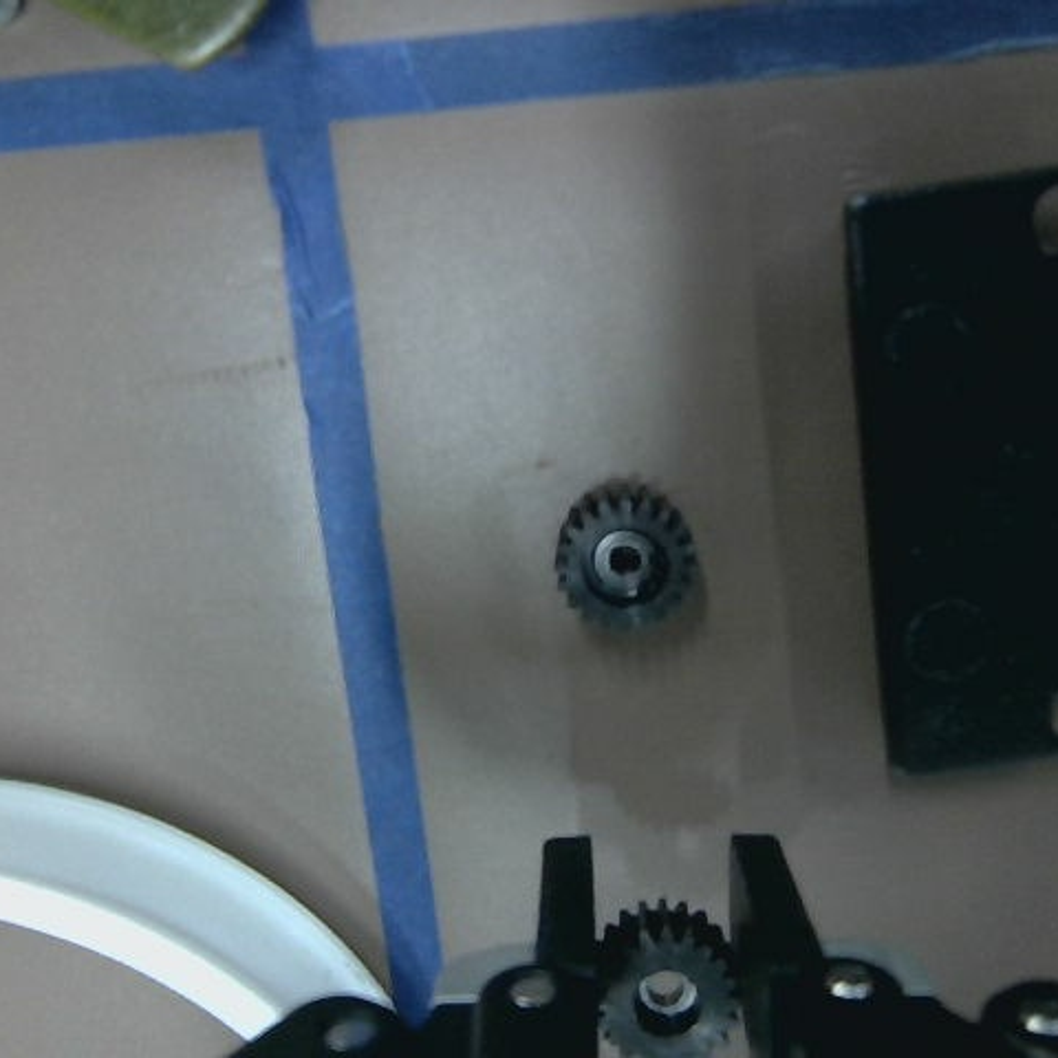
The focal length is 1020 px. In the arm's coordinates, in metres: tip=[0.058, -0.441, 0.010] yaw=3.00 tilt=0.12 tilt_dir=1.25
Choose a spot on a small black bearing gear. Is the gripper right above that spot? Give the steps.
Small black bearing gear: pixel (660, 986)
Going straight down, the gripper lands at: (660, 899)
Offset right in the image: about -0.001 m
Offset up in the image: about -0.008 m
Image right, in the arm's axes = (cos(yaw), sin(yaw)) = (cos(3.00), sin(3.00)) = (-0.990, 0.141)
Image up, in the arm's axes = (-sin(yaw), cos(yaw)) = (-0.141, -0.990)
Move = offset right * image right + offset up * image up = -0.001 * (-0.990, 0.141) + (-0.008) * (-0.141, -0.990) = (0.002, 0.008) m
Target = tip + move = (0.058, -0.441) + (0.002, 0.008) = (0.060, -0.433) m
Distance to move = sqrt(0.002^2 + 0.008^2) = 0.008 m
Lined up (within 0.02 m)? 0.008 < 0.02, so yes
